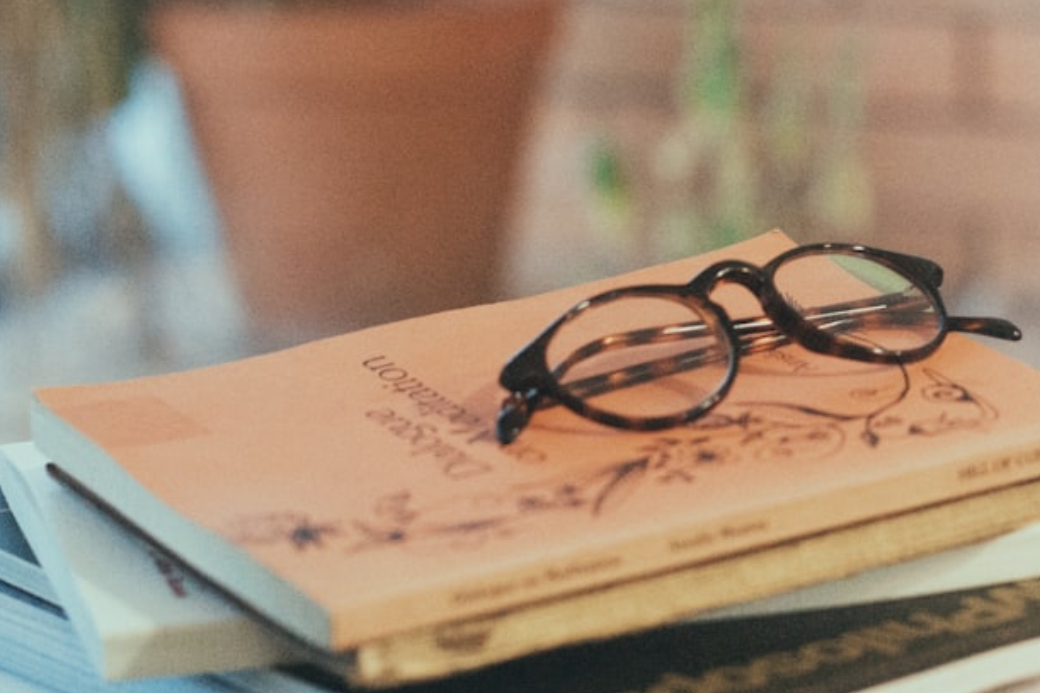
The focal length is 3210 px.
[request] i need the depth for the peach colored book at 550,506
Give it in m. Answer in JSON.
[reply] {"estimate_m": 0.67}
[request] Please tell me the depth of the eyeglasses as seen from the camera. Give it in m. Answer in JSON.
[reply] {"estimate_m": 0.75}
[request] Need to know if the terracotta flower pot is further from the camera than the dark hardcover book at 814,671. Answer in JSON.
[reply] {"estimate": true}
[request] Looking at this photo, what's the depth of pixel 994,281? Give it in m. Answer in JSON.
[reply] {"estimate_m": 2.09}
